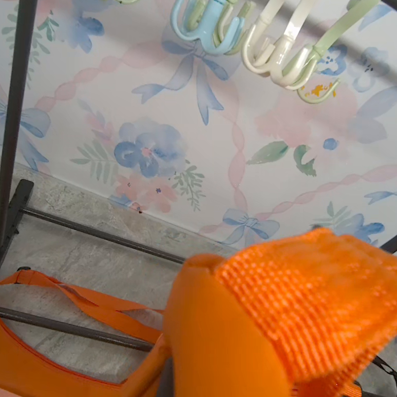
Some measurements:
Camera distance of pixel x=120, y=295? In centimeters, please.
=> I'd estimate 63.8 centimeters.
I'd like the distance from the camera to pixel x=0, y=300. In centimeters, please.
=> That's 53.5 centimeters.
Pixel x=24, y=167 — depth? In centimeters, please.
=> Somewhere near 72.3 centimeters.
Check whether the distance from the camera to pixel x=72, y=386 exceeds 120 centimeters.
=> Nope.
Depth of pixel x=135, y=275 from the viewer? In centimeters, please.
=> That's 67.9 centimeters.
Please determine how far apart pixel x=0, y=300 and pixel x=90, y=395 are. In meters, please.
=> roughly 0.193 meters
